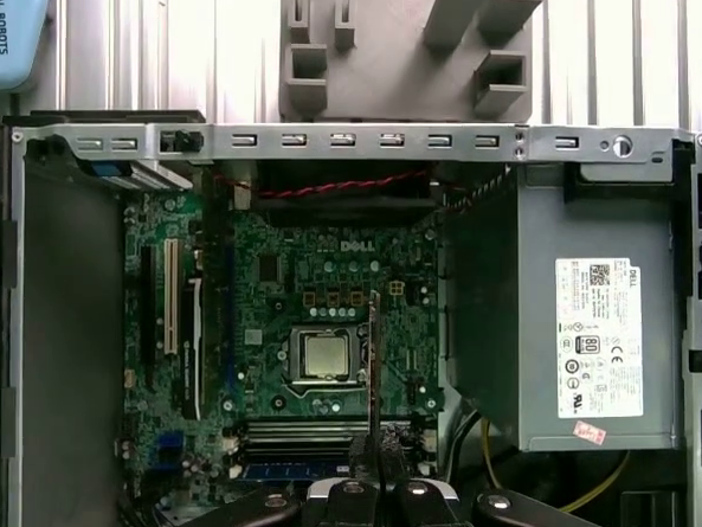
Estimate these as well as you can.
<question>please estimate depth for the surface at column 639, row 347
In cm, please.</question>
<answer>23 cm.</answer>
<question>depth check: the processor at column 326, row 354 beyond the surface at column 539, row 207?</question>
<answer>Yes.</answer>
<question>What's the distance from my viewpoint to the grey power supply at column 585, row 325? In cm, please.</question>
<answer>23 cm.</answer>
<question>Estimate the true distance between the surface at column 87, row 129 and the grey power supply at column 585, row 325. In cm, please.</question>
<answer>25 cm.</answer>
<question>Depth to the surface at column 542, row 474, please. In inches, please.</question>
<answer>15 in.</answer>
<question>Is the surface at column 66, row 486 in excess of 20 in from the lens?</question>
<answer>No.</answer>
